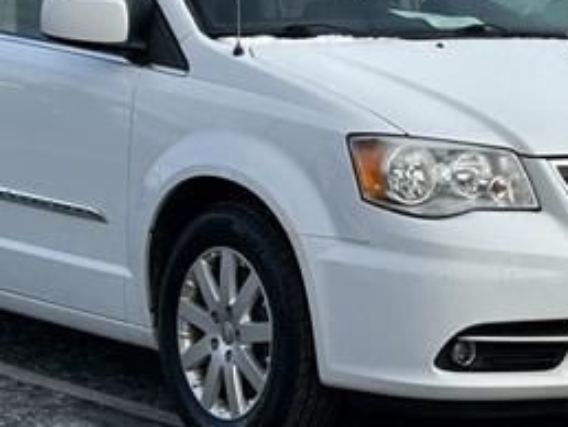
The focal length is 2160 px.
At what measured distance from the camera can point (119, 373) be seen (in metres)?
7.42

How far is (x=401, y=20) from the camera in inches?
267

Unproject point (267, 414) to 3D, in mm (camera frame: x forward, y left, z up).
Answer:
(6058, 46, -559)

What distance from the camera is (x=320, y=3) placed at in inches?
267

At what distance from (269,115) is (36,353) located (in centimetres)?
201

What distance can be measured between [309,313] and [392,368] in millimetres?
301

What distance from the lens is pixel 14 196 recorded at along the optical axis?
7.03 m

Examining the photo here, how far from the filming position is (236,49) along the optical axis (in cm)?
639

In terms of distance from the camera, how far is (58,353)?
7.76m

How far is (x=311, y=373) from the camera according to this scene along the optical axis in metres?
5.99

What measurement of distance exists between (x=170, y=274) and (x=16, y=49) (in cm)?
117

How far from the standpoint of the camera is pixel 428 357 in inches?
228

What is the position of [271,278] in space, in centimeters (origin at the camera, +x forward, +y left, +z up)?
(602, 3, -18)

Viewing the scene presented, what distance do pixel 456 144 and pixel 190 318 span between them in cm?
104

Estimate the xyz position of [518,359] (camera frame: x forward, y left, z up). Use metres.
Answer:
(5.84, -0.63, -0.39)

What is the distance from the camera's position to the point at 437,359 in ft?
19.0

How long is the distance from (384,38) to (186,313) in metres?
1.05

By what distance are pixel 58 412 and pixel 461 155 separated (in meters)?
1.73
